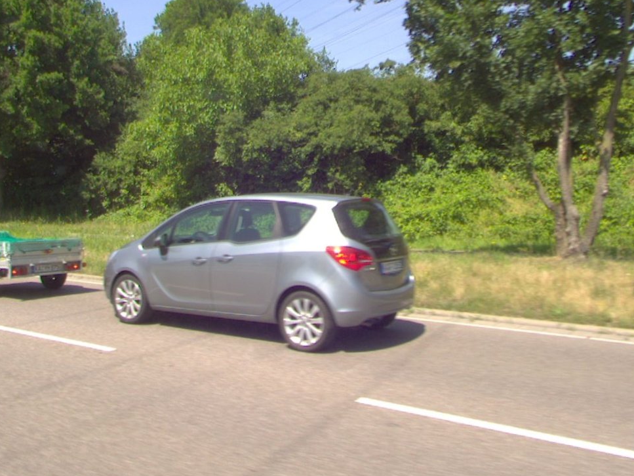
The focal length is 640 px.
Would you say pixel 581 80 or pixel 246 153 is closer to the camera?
pixel 581 80

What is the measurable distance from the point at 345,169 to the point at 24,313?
13.8m

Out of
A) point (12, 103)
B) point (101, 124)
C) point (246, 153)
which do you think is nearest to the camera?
point (246, 153)

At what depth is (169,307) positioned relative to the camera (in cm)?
768

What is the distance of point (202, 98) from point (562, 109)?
15.8m

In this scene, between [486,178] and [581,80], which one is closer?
[581,80]

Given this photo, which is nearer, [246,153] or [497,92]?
[497,92]

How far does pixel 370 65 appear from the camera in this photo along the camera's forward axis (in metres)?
26.0

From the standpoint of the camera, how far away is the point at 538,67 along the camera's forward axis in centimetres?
1025

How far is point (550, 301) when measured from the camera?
8.83m

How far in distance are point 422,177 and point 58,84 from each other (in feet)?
55.4

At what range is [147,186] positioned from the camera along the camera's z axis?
2872 cm

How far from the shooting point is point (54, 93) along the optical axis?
33.9 metres

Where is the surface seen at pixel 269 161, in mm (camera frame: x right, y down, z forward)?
(-1605, -2472, 21478)

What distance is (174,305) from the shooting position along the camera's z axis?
763cm

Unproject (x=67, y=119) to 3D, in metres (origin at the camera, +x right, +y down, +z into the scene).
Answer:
(-11.88, -5.40, 29.66)

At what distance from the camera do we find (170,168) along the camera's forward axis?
78.9ft

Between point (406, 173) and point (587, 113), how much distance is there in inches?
439

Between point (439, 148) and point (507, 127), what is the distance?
1090 cm

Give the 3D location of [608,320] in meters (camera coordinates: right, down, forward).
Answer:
(3.55, 0.96, 8.20)

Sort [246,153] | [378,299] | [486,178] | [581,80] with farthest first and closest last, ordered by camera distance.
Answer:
[246,153] > [486,178] > [581,80] > [378,299]

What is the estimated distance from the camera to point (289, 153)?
848 inches

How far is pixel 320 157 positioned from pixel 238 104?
146 inches
